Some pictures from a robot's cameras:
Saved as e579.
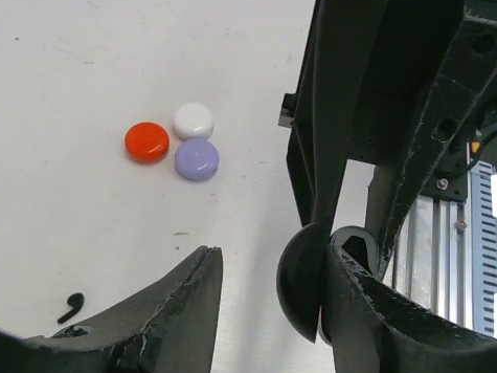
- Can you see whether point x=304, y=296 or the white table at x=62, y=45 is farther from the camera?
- the white table at x=62, y=45
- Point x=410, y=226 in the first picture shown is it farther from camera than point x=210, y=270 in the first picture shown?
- yes
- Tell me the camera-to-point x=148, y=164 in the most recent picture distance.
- around 18.7in
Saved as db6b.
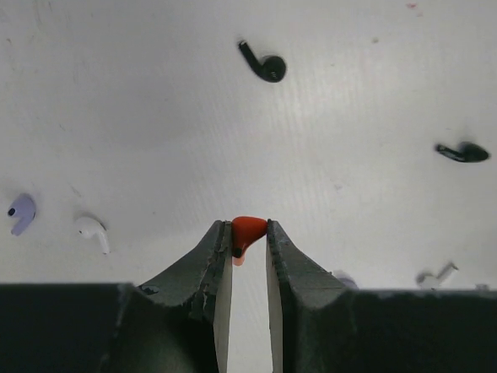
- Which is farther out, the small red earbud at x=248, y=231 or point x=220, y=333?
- the small red earbud at x=248, y=231
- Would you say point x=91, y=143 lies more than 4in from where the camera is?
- yes
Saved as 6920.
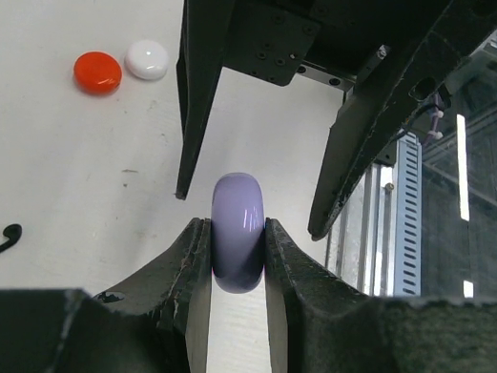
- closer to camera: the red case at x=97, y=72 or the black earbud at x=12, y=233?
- the black earbud
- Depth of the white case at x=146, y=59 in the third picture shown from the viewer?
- around 16.5in
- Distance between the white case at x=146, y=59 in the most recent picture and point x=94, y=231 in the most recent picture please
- around 7.9in
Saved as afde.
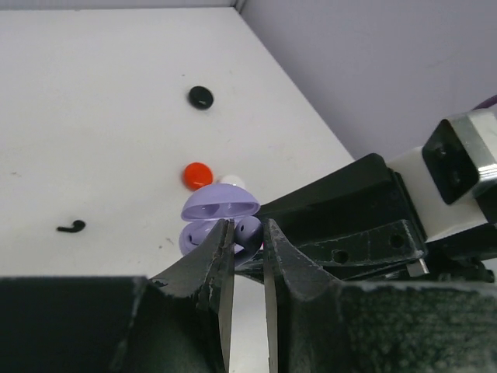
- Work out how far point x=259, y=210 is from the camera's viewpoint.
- around 7.9in
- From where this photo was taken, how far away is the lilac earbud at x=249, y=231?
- around 5.7in
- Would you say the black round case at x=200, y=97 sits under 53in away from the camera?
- yes
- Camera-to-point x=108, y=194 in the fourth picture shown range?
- around 16.9in
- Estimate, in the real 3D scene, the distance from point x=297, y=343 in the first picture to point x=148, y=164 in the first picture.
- around 10.0in
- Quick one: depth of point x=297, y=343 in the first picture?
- around 15.6in
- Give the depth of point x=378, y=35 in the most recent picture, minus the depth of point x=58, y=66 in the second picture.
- 16.8in
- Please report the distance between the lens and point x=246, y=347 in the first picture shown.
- around 15.4in
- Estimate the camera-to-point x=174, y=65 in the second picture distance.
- around 8.0in
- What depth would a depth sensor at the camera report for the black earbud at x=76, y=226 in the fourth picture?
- around 15.2in
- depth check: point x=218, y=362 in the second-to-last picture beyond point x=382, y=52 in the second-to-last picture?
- yes
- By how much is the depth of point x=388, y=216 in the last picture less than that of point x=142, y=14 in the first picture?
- 15.5in
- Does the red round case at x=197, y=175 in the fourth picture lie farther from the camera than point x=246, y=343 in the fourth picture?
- yes
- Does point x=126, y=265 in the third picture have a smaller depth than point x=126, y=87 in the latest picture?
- yes
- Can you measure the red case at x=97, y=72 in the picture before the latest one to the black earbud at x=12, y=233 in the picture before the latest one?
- around 7.3in
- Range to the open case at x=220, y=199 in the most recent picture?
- around 6.9in
